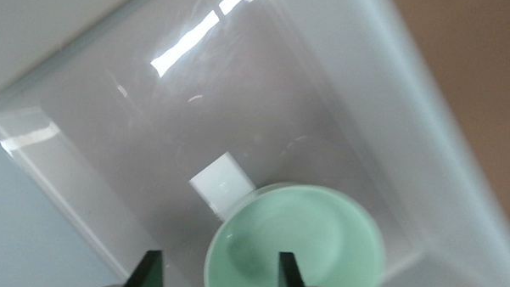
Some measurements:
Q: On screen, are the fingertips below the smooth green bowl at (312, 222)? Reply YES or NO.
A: YES
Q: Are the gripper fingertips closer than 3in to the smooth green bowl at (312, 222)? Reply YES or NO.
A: NO
